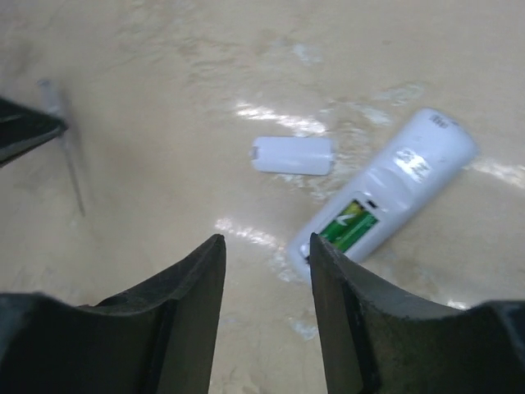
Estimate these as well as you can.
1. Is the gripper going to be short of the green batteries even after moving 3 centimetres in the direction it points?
yes
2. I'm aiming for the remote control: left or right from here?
right
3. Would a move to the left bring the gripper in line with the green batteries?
no
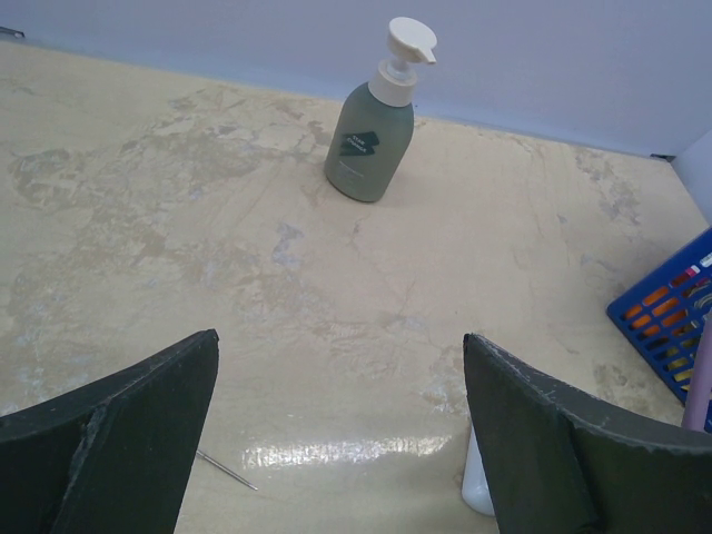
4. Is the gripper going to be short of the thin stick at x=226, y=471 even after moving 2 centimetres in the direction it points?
yes
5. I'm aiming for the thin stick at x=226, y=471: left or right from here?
left
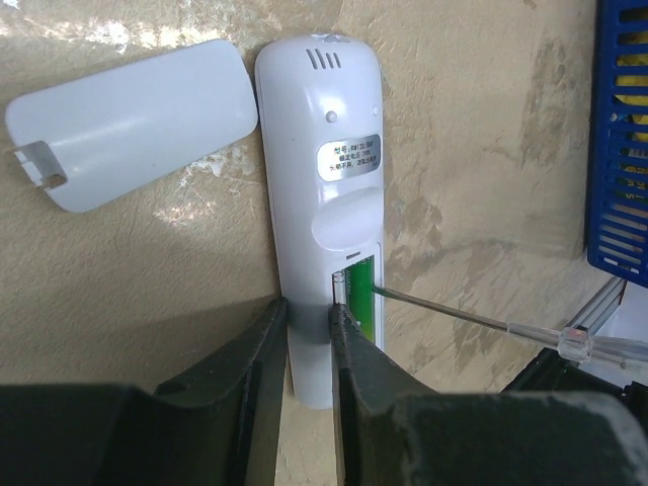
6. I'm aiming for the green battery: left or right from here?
right
